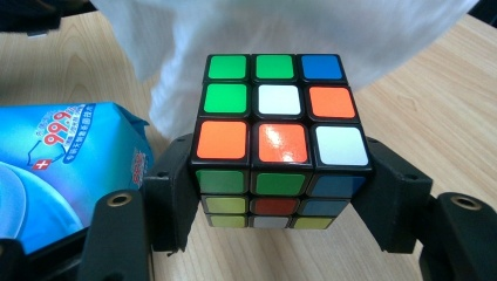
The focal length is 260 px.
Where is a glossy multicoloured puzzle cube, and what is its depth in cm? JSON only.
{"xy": [280, 166], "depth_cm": 6.6}
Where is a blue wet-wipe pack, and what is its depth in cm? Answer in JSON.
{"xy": [76, 152], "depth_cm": 12.8}
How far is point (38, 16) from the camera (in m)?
0.163
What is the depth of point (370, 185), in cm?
7.1
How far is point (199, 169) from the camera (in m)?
0.067
